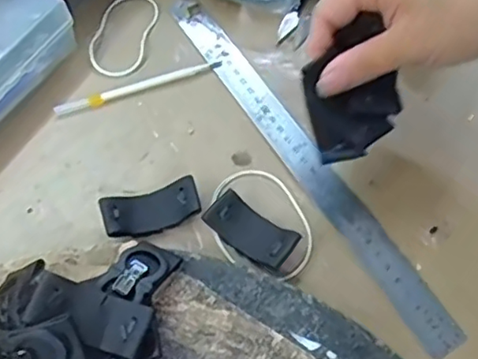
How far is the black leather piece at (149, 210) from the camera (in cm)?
36.4
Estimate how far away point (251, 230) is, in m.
0.352
